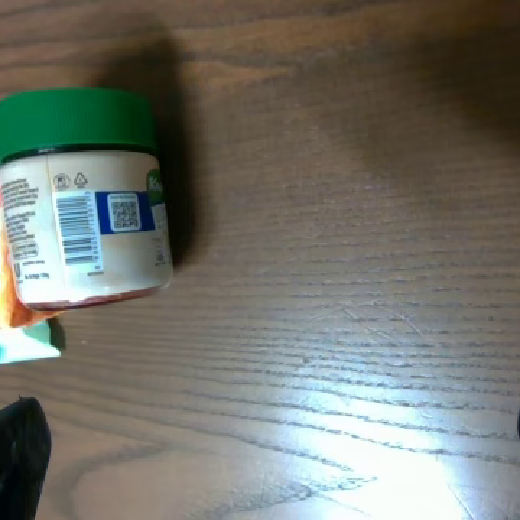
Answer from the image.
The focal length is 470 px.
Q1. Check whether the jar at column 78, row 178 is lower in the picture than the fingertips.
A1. No.

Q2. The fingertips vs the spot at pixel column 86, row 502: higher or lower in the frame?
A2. The fingertips are higher in the frame.

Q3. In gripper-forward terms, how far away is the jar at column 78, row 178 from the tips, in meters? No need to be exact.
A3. About 0.10 m.

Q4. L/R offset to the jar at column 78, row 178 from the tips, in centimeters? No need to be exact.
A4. Roughly 7 cm to the left.

